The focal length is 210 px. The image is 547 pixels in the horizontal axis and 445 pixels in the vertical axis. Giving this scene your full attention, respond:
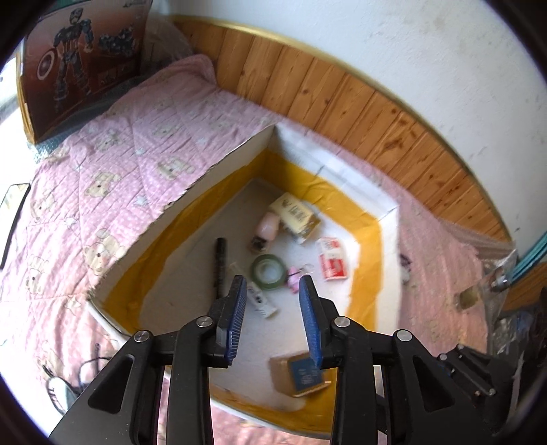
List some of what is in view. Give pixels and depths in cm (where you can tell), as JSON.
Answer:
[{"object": "toy box", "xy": [82, 65]}, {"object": "pink quilt", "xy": [144, 161], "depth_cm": 31.2}, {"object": "wood-panelled wall strip", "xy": [342, 92], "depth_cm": 46.6}]

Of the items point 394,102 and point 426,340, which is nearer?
point 426,340

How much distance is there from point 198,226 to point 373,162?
566mm

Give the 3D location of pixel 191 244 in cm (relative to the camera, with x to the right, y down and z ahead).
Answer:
(-10.2, 2.3, 25.9)

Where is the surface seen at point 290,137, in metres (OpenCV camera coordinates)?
(0.028, -0.129, 0.284)

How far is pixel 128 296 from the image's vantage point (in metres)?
0.150

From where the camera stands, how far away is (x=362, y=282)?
0.268 m

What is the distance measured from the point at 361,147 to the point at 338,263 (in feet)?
1.380

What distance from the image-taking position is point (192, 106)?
452mm

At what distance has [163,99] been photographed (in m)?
0.421

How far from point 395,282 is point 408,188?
21.26 inches

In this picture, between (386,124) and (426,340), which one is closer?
(426,340)

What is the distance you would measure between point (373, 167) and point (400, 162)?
0.092m

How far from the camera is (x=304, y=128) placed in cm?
56.4

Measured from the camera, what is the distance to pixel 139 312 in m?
0.184

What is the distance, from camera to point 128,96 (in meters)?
0.368

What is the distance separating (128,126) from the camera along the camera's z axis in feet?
1.130
